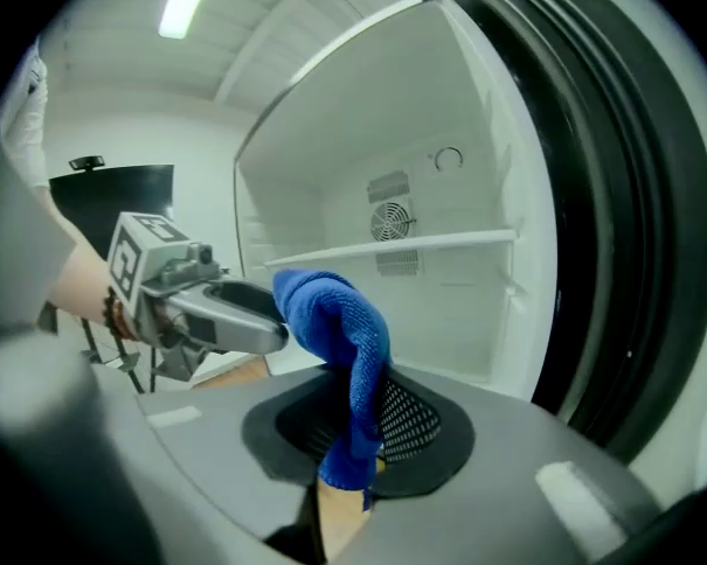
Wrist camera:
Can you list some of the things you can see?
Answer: open fridge, blue cloth, another gripper, shelf, black screen, ceiling light
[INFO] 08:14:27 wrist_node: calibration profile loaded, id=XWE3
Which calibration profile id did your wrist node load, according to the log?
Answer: The log says the calibration profile id is XWE3.
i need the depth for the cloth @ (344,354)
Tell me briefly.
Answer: Approximately 9.4 centimetres.
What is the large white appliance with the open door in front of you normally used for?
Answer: It is normally used for keeping food and drinks cold.
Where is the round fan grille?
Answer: on the back wall of the fridge
